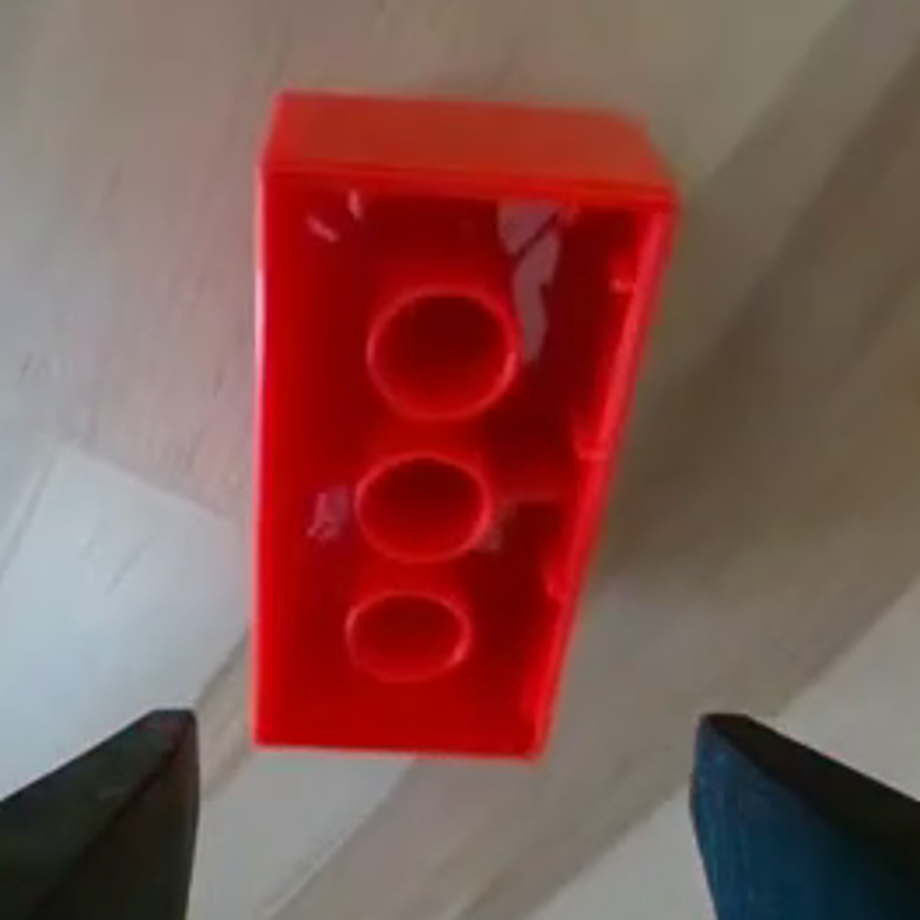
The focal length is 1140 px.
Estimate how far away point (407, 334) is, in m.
0.098
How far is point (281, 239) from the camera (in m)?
0.091
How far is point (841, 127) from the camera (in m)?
0.106
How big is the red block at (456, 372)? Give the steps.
Physical size ≈ 6.5 cm
Edges: (436, 749), (471, 107)
Size in pixels = sqrt((471 - 436)^2 + (749 - 107)^2) = 643 px
